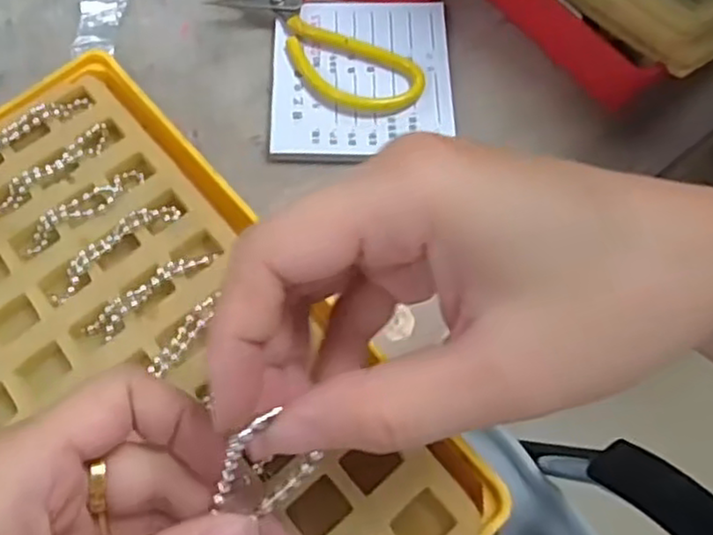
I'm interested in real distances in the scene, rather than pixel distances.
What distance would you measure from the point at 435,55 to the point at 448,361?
9.74 inches

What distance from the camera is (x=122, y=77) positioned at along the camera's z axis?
0.311 meters

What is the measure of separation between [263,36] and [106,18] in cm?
9.2

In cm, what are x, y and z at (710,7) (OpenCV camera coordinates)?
(14.8, -11.2, 31.1)

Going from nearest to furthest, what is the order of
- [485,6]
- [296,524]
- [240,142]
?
[296,524], [240,142], [485,6]

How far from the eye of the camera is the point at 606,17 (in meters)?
0.339

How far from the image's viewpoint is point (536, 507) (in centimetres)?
59.9

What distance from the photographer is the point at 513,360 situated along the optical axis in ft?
0.505

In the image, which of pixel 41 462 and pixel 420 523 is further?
pixel 420 523

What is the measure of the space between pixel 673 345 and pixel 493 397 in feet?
0.136

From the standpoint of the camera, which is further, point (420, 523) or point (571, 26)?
point (571, 26)

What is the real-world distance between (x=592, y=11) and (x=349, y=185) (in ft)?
0.811

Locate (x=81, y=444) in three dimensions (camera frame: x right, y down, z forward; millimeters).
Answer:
(-71, 45, 171)

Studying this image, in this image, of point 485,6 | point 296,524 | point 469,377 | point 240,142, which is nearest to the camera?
point 469,377

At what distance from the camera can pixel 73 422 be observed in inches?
6.66

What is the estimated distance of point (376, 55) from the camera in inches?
14.04

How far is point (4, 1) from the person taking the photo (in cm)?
36.0

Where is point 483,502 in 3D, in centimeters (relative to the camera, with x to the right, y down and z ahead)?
(4.3, 8.3, 26.7)

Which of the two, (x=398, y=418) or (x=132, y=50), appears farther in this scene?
(x=132, y=50)

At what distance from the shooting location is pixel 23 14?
35.7 centimetres

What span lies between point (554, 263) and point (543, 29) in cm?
25.7

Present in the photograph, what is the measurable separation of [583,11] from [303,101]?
14.2 centimetres

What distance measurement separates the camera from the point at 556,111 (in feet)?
1.204
